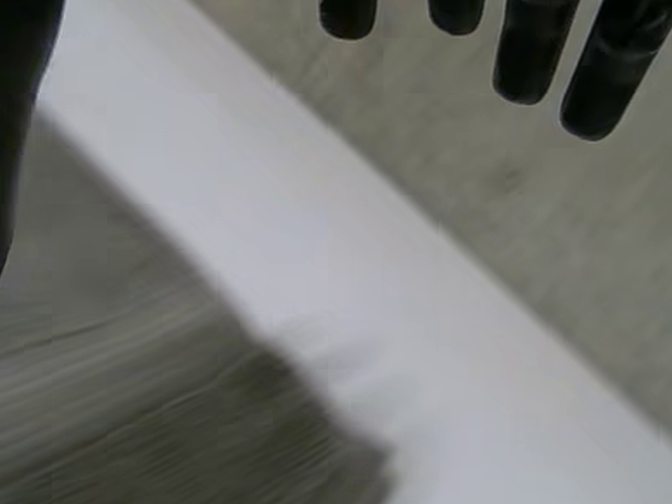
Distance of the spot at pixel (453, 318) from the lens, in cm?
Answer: 50.1 centimetres
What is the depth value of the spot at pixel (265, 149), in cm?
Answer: 52.4 centimetres
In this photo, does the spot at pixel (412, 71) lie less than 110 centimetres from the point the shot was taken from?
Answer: Yes
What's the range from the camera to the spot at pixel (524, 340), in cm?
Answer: 54.0 centimetres
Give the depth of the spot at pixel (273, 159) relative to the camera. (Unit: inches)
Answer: 20.5 inches
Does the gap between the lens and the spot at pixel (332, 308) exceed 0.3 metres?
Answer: Yes
